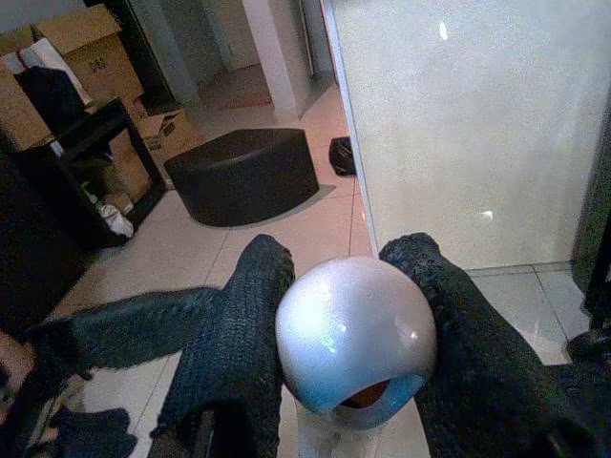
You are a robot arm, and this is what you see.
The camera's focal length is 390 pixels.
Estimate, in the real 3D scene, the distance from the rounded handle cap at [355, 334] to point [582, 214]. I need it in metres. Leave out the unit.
1.101
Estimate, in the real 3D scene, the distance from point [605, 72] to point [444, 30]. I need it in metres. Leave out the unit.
0.328
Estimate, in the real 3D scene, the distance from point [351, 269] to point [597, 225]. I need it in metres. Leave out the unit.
1.030
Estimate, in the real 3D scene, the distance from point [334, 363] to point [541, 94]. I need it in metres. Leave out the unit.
0.934
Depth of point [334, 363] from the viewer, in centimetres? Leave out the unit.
6.2
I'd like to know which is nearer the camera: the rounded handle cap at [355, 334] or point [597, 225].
rounded handle cap at [355, 334]
